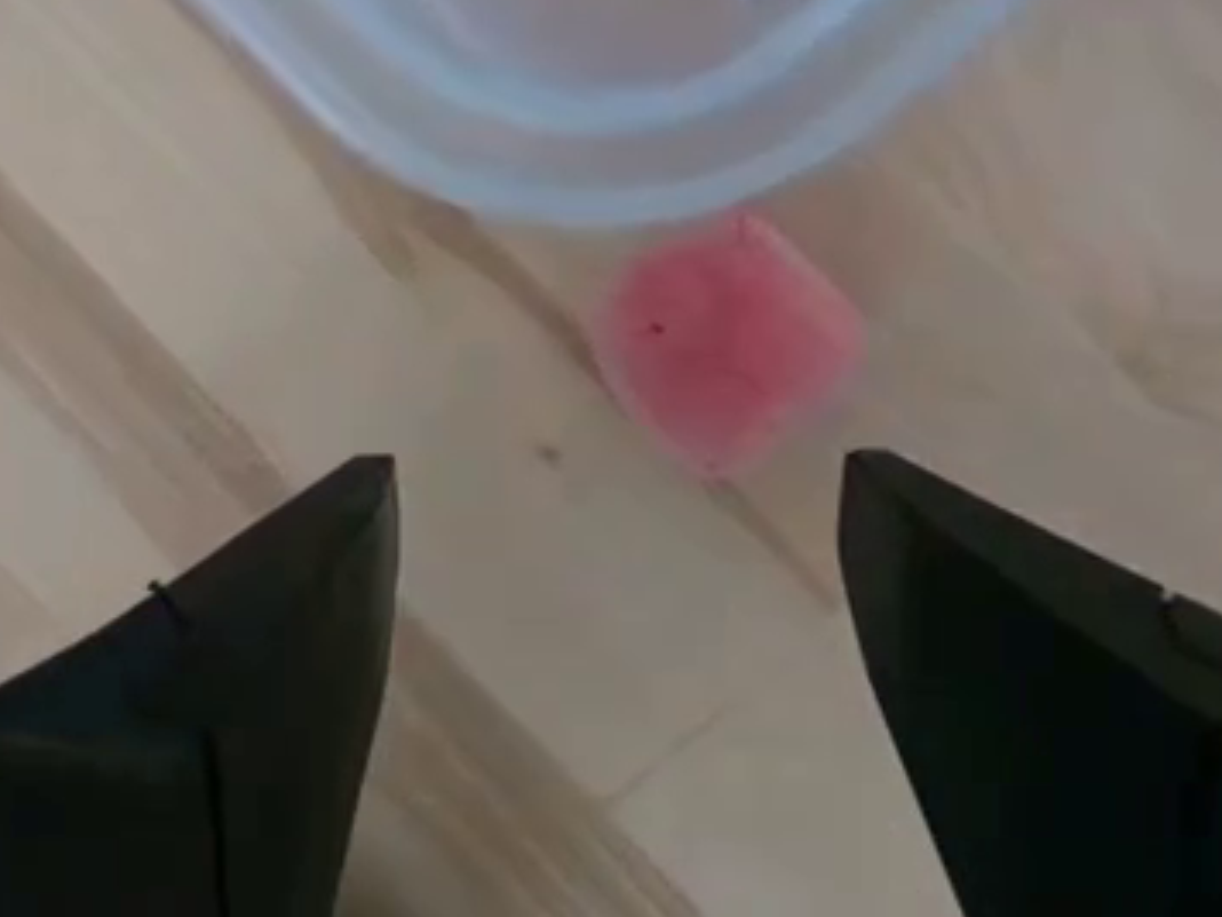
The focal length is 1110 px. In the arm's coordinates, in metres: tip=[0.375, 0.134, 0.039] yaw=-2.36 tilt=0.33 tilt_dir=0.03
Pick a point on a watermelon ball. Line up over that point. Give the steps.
Watermelon ball: at (729, 331)
Spot straight below the gripper: (651, 428)
Offset right in the picture: about 0.009 m
Offset up in the picture: about 0.012 m
Picture right, in the arm's axes = (cos(yaw), sin(yaw)) = (cos(-2.36), sin(-2.36)) = (-0.710, -0.704)
Picture up, in the arm's axes = (-sin(yaw), cos(yaw)) = (0.704, -0.710)
Move = offset right * picture right + offset up * picture up = 0.009 * (-0.710, -0.704) + 0.012 * (0.704, -0.710) = (0.002, -0.015) m
New position = tip + move = (0.375, 0.134) + (0.002, -0.015) = (0.377, 0.119) m
Length of the move = sqrt(0.002^2 + (-0.015)^2) = 0.015 m
Already lined up (within 0.02 m)? 0.015 < 0.02, so yes
